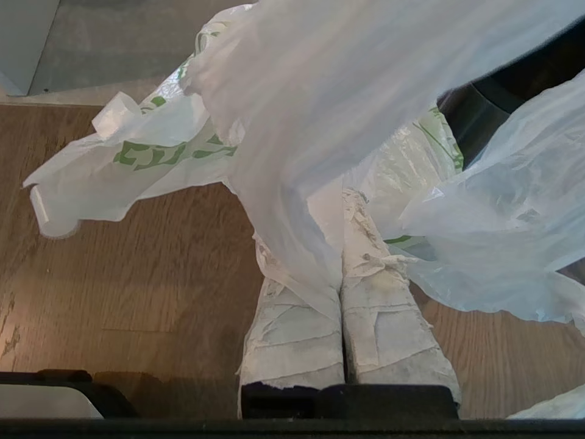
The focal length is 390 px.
- Which lies at a shorter distance from the camera: the point at <75, 41> or the point at <87, 260>?
- The point at <87, 260>.
- Which lies at a shorter distance from the camera: the point at <481, 112> or the point at <128, 380>?
- The point at <481, 112>.
- Distance between the point at <12, 160> and the point at <75, 41> please
[centimeters]
- 30.8 cm.
- What's the z-distance of the point at <142, 213> from the camera? [centimeters]
- 72.9 cm.
- Tell me how far into the scene the point at <12, 160> sits, measured from the camera. [centimeters]
- 76.4 cm.
